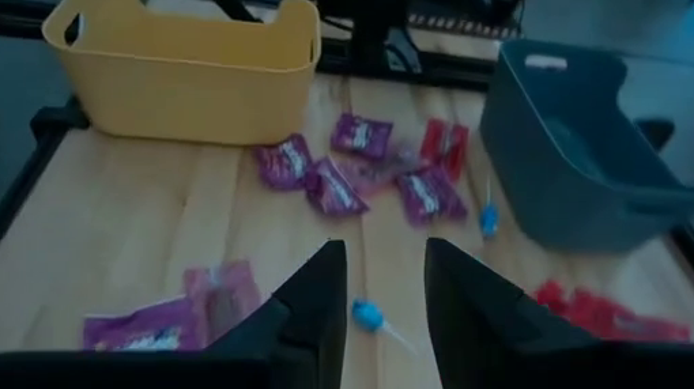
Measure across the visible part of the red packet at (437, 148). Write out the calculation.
Real size: about 5.6 cm
Edges: (421, 144), (464, 155)
Apparent size = sqrt((464 - 421)^2 + (155 - 144)^2) = 44 px
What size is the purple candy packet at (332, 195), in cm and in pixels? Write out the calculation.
Real size: about 6.8 cm
Edges: (310, 168), (348, 215)
Apparent size = sqrt((348 - 310)^2 + (215 - 168)^2) = 60 px
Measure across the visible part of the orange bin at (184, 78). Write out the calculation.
Real size: about 24.5 cm
Edges: (51, 45), (310, 79)
Apparent size = sqrt((310 - 51)^2 + (79 - 45)^2) = 261 px
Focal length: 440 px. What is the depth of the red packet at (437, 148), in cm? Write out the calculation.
Distance from the camera = focal length * real size / apparent size = 440 * 5.6 / 44 = 56.0 cm
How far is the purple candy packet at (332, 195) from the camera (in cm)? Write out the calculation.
Distance from the camera = focal length * real size / apparent size = 440 * 6.8 / 60 = 49.9 cm
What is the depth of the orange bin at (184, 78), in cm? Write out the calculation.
Distance from the camera = focal length * real size / apparent size = 440 * 24.5 / 261 = 41.3 cm
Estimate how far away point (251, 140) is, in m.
0.51
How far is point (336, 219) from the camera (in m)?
0.47
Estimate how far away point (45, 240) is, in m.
0.40
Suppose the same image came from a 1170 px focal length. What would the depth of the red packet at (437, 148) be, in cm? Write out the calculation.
Distance from the camera = focal length * real size / apparent size = 1170 * 5.6 / 44 = 148.9 cm
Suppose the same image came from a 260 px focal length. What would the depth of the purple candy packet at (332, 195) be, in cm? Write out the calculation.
Distance from the camera = focal length * real size / apparent size = 260 * 6.8 / 60 = 29.5 cm
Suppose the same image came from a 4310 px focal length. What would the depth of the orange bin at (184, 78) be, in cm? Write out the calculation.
Distance from the camera = focal length * real size / apparent size = 4310 * 24.5 / 261 = 404.6 cm
